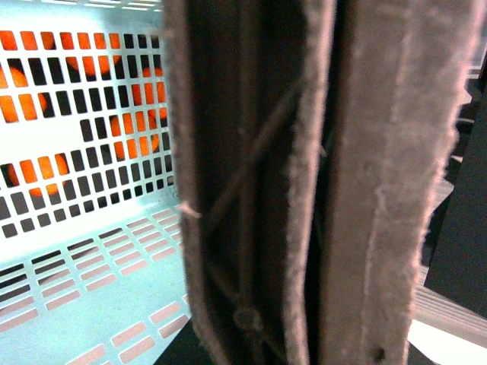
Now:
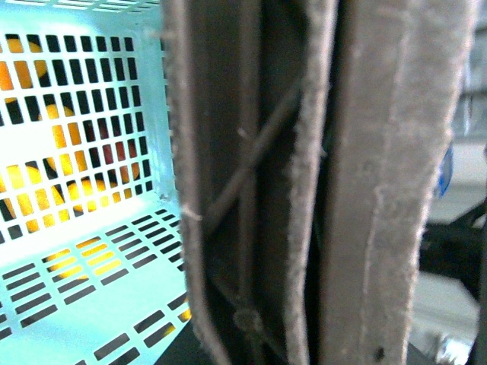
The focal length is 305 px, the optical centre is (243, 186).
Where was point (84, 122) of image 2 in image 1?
[95, 119]
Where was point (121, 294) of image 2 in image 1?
[79, 295]
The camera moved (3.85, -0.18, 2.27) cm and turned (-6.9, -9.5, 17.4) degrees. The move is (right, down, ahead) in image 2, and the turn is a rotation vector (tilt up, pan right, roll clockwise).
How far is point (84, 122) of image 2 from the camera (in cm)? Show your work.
In image 1: (95, 119)
Lens distortion: small
With the camera's turn undone = (95, 119) rotated by (6.9, 9.5, -17.4) degrees = (132, 124)
Disparity in x = 132 - 84 = 48 px
Pixels from centre = 132 - 243 = -111 px
Depth = (focal length × move right - pixels from centre × move ahead) / disparity = (305 × 3.85 - (-111) × 2.27) / 48 = (1174.25 - (-251.97)) / 48 = 1426.22 / 48 = 29.7 cm
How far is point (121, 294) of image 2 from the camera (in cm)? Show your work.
In image 1: (79, 295)
Lens distortion: small
With the camera's turn undone = (79, 295) rotated by (6.9, 9.5, -17.4) degrees = (174, 282)
Disparity in x = 174 - 121 = 53 px
Pixels from centre = 174 - 243 = -69 px
Depth = (focal length × move right - pixels from centre × move ahead) / disparity = (305 × 3.85 - (-69) × 2.27) / 53 = (1174.25 - (-156.63)) / 53 = 1330.88 / 53 = 25.1 cm
